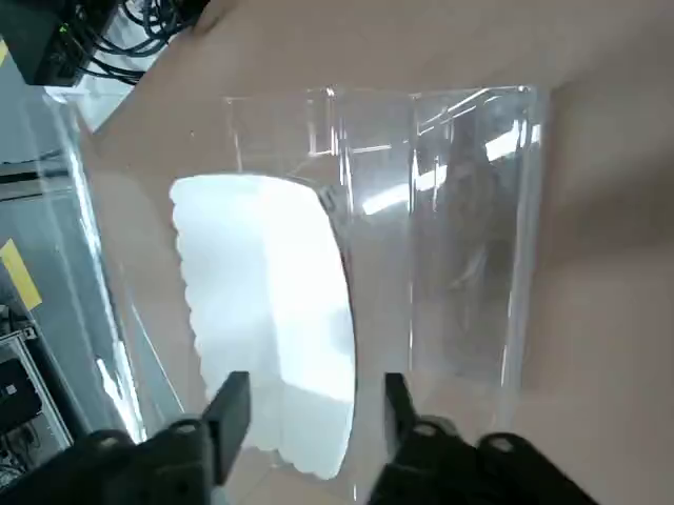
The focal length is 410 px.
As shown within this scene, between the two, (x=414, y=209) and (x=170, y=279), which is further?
(x=170, y=279)

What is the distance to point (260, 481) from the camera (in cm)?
57.8

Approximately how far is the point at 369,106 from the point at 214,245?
21.3 cm

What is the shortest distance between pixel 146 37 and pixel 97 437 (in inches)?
17.92

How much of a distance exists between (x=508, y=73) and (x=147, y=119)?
1.345ft

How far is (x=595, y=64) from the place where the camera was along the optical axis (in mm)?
249

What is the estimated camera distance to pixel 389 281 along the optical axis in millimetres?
367

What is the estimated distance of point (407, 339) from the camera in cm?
37.6

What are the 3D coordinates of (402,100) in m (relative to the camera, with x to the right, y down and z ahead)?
(0.050, -0.123, 0.316)

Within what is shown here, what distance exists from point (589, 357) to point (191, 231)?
0.29 meters

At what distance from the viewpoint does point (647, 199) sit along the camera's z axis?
0.836 ft

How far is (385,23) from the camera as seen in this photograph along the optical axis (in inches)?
12.12

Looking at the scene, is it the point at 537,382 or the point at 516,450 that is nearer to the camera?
the point at 516,450

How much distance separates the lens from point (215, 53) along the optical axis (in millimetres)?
401

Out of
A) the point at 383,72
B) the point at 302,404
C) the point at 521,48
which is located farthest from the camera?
the point at 383,72

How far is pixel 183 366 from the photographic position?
2.141 ft

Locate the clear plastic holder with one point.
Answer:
[463, 230]

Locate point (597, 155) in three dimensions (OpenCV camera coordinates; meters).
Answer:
(0.167, -0.067, 0.261)
